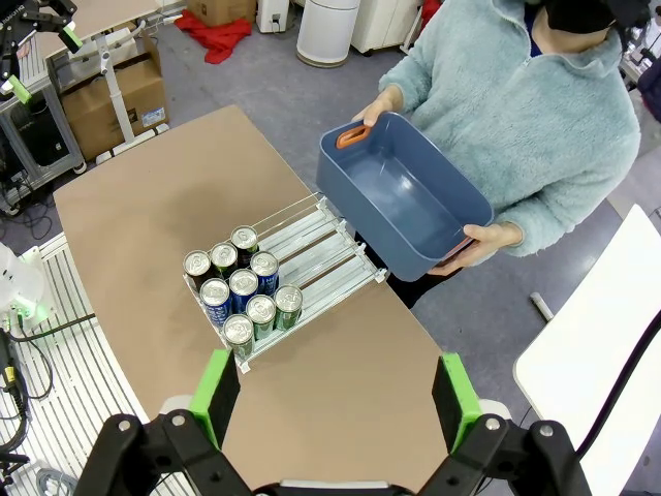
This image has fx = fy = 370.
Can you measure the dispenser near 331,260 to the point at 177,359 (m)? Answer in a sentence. I'd say 0.40 metres.
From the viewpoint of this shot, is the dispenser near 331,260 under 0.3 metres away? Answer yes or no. No.
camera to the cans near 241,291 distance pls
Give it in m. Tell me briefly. Estimated at 0.63 metres.
